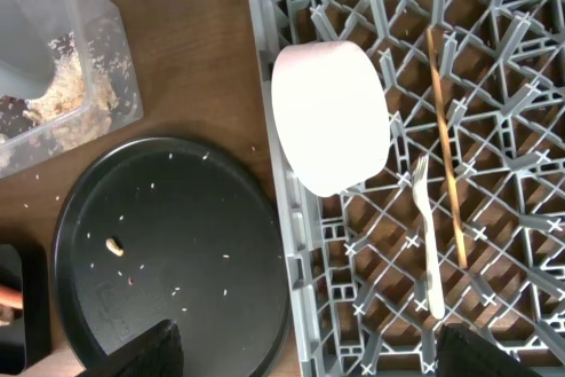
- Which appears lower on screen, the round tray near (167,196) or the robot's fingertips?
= the robot's fingertips
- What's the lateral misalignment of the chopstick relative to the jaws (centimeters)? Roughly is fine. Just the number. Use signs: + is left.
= -12
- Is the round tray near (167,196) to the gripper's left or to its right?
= left
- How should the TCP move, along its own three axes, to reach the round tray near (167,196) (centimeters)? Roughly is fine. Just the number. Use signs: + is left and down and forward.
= (19, 12, 37)
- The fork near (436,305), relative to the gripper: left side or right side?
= right
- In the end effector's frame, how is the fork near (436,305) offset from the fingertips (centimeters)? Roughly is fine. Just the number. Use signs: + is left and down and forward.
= (-12, 17, 22)
